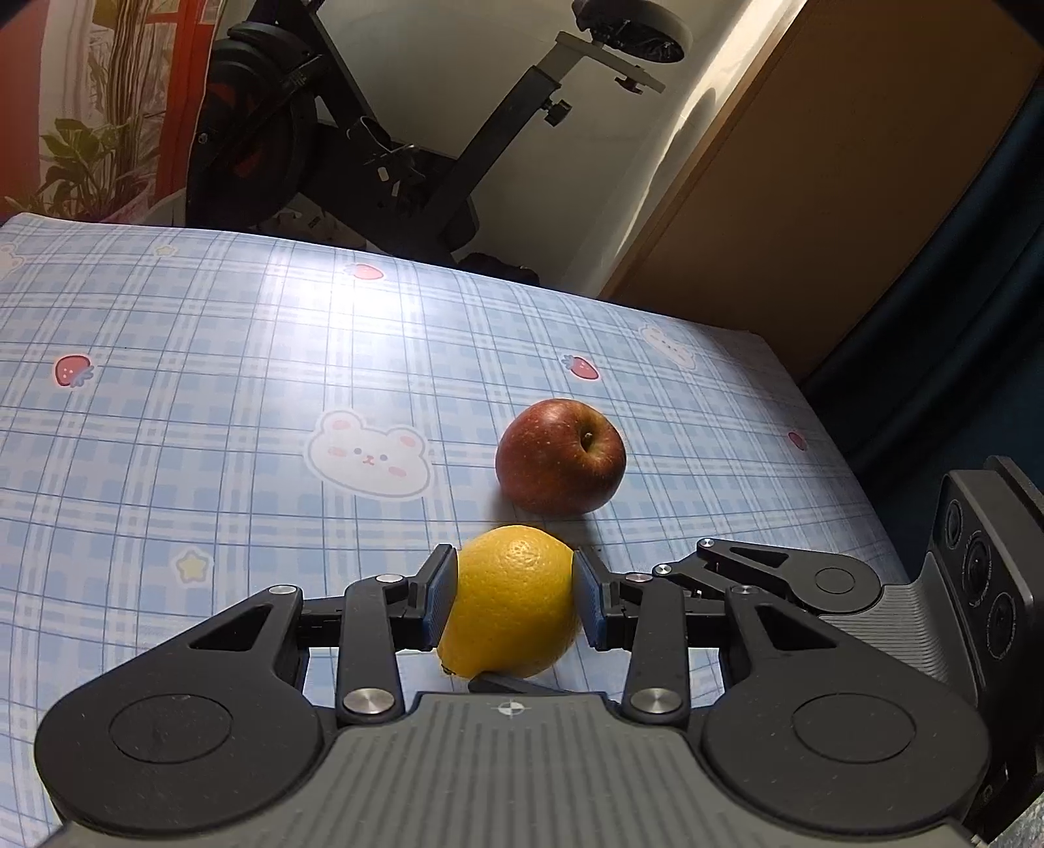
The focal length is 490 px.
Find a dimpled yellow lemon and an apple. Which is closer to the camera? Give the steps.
Dimpled yellow lemon: pixel (513, 620), depth ~ 14.4 cm
Apple: pixel (560, 454), depth ~ 22.9 cm
Compare the depths: 14.4 < 22.9
Answer: dimpled yellow lemon
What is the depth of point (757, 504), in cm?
36.0
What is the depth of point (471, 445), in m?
0.28
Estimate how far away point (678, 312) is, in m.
0.61
